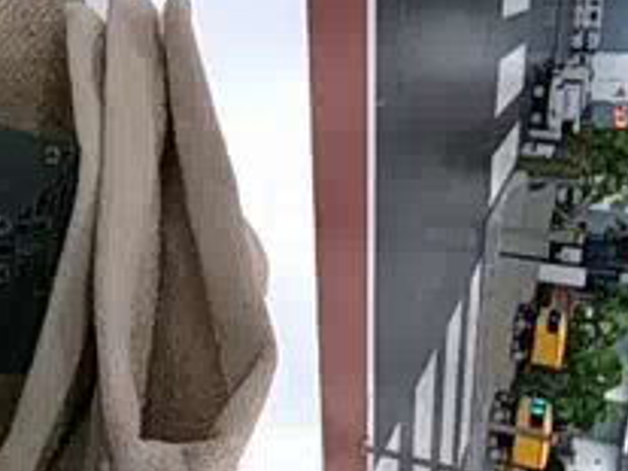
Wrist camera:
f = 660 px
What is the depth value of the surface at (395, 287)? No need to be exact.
398 cm
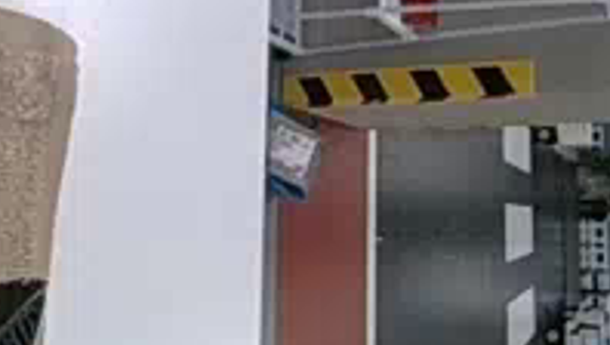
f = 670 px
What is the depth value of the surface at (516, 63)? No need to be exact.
186 cm
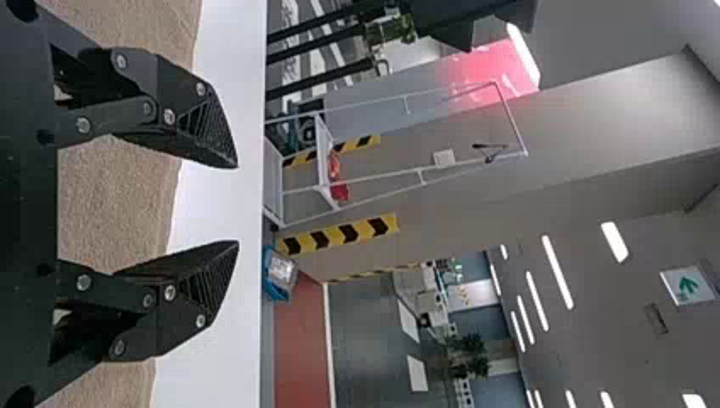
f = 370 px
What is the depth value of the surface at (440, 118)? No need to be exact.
244 cm
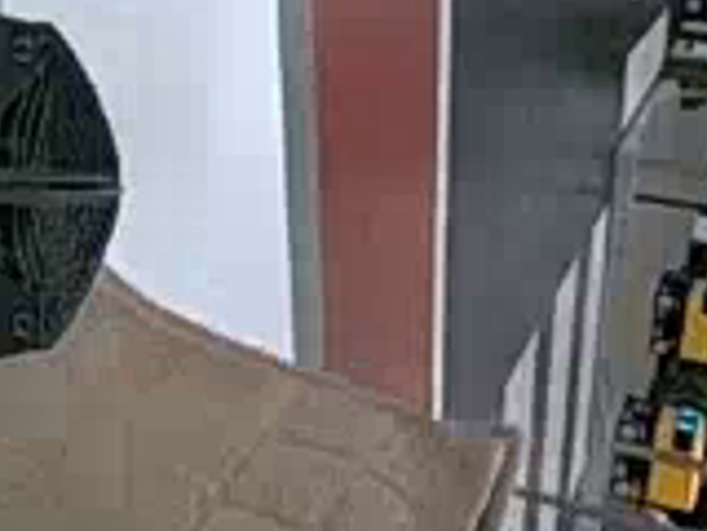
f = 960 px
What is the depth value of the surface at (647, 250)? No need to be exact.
843 cm
